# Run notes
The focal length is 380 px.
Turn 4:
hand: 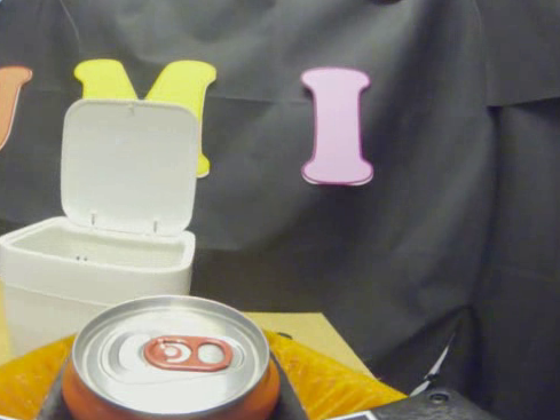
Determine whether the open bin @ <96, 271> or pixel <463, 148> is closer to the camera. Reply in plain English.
Between the open bin @ <96, 271> and pixel <463, 148>, the lens is nearest to the open bin @ <96, 271>.
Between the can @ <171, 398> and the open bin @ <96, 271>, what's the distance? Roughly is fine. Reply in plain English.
Going straight from the can @ <171, 398> to the open bin @ <96, 271> covers 10 in.
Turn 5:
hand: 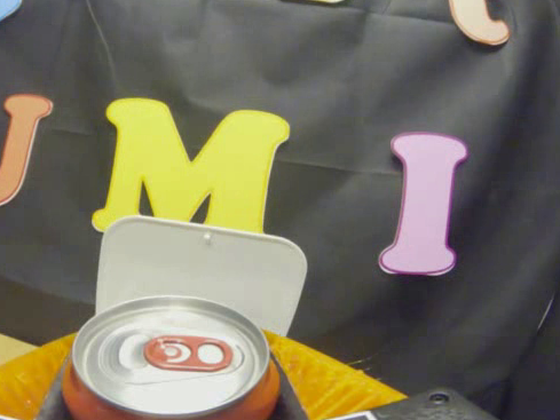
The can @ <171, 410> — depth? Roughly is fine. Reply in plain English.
From where the picture was taken, the can @ <171, 410> is about 3 in away.
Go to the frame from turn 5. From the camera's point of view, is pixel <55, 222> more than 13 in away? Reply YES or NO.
YES
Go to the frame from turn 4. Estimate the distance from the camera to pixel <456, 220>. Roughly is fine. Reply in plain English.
The camera depth at pixel <456, 220> is 33 in.
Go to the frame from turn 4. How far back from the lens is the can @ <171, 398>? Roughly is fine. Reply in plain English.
Seen from the camera, the can @ <171, 398> lies at a depth of 3 in.
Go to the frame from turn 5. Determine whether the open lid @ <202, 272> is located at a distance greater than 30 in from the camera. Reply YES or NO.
NO
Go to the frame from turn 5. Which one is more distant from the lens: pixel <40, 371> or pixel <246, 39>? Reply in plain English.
Between pixel <246, 39> and pixel <40, 371>, the one that lies farther from the camera is pixel <246, 39>.
